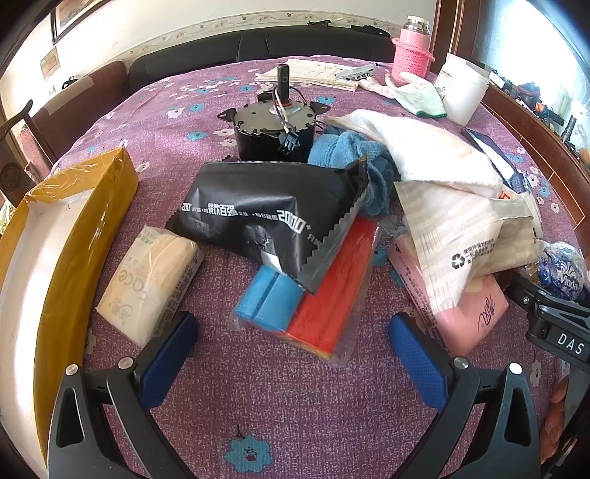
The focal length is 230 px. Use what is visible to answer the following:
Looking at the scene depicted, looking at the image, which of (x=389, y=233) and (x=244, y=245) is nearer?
(x=244, y=245)

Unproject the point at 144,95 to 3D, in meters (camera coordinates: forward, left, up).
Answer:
(0.369, 0.364, 0.372)

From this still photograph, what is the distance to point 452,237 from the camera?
0.080 metres

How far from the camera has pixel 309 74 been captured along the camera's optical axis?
1.122 ft

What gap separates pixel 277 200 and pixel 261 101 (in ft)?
0.372

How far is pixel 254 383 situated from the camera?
93 millimetres

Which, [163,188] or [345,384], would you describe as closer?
[345,384]

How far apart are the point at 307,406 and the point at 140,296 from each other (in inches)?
3.91

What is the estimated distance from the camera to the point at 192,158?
188 mm

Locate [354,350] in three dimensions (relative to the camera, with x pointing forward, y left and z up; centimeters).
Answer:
(10.1, -3.0, -5.1)

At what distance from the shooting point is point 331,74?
35.3 cm

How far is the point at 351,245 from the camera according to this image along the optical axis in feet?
0.360

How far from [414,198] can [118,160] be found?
21.2 cm

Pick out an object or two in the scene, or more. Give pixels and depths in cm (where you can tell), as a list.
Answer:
- table [207, 110]: 24.6 cm
- red-and-blue pack [315, 299]

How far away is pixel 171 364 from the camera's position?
0.076 metres

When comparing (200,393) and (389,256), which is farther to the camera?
(389,256)

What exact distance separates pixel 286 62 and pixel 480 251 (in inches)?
21.88

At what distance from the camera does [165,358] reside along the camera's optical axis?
0.073 meters
